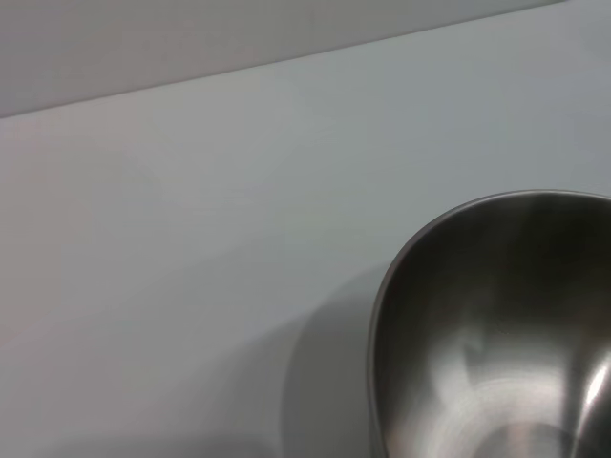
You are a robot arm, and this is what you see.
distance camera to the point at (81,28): 38.1 cm
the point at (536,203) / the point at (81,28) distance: 29.8 cm
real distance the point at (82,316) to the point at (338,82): 28.3 cm
